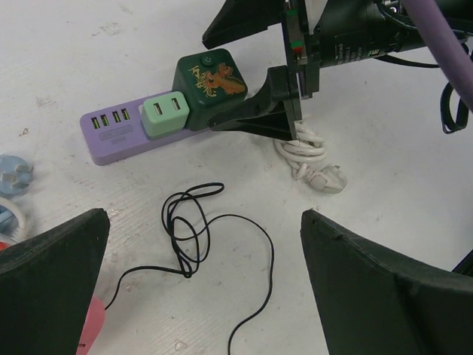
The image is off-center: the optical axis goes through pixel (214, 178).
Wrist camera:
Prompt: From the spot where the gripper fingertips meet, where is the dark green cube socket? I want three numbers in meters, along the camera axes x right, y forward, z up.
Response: (-0.001, 0.156, 0.111)

